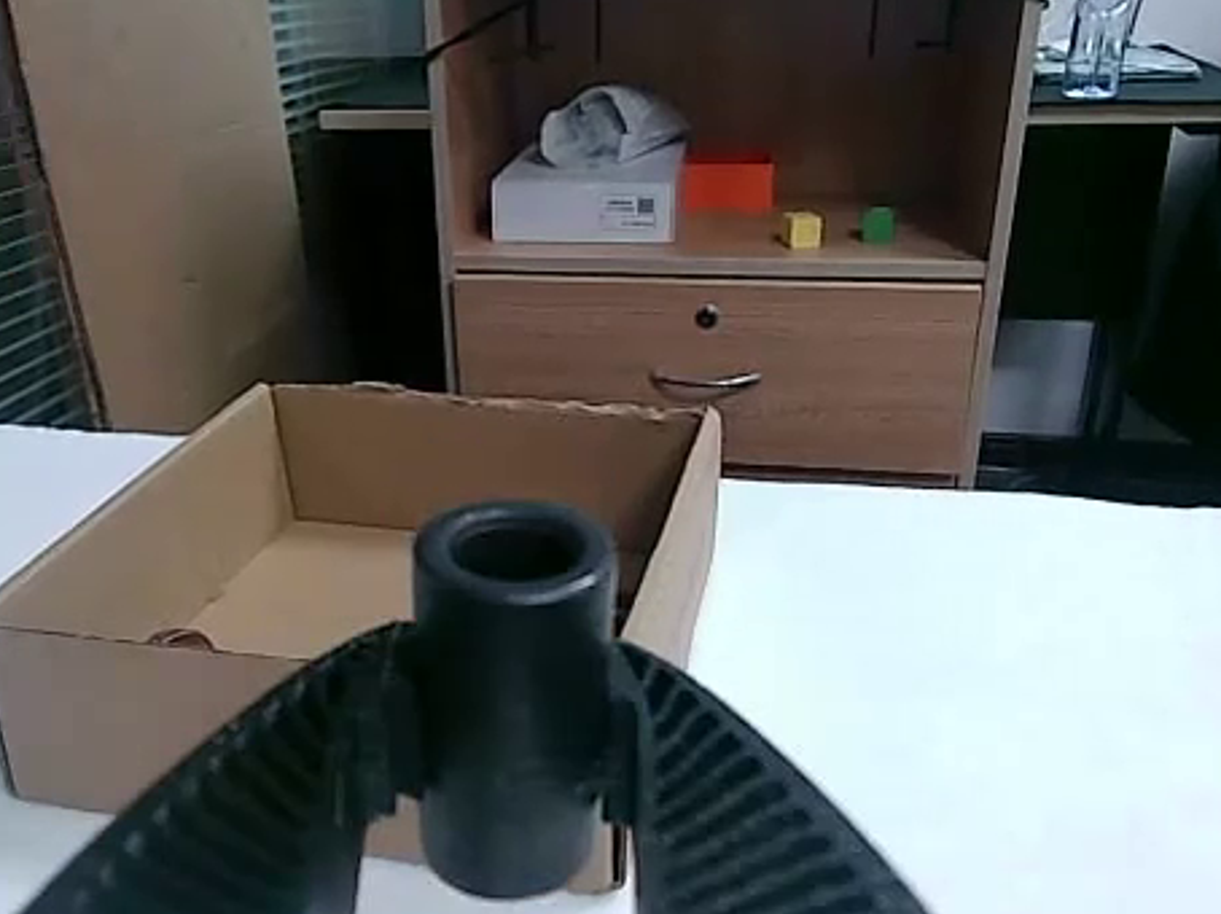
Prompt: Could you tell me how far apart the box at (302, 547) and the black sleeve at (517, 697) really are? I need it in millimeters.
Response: Around 310 mm

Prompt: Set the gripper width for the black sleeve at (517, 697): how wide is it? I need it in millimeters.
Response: Around 20 mm

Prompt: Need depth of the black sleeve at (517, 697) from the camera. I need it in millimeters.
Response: Around 113 mm

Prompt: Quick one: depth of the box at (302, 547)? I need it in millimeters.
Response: Around 412 mm

